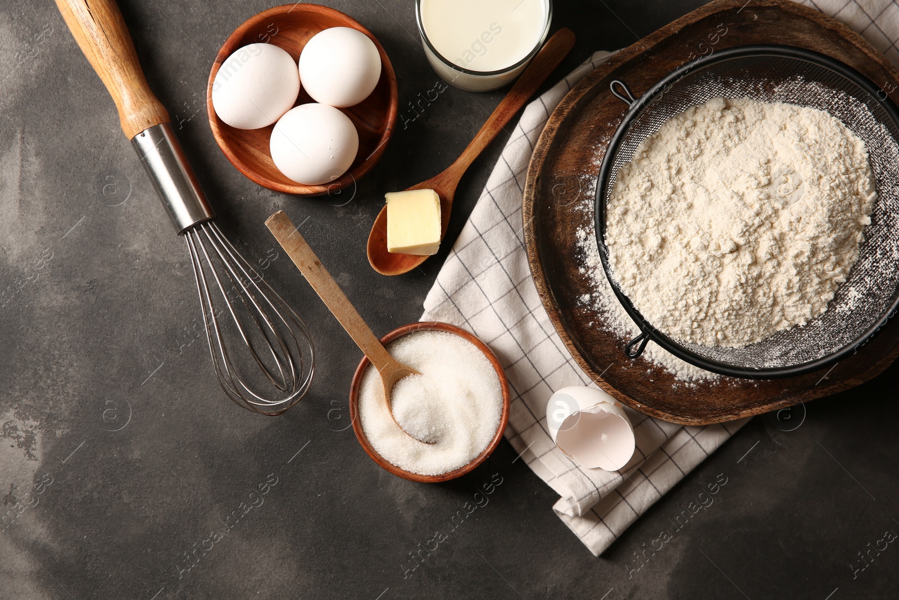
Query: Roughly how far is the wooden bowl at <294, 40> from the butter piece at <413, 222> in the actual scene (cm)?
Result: 14 centimetres
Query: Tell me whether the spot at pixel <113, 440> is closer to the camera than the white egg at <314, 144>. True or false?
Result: false
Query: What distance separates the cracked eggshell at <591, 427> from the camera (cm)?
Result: Close to 37 centimetres.
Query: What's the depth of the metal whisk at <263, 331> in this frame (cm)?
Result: Estimated at 41 centimetres.
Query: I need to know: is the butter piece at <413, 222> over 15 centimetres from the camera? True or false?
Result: true
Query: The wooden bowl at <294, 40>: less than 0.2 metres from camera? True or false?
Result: false
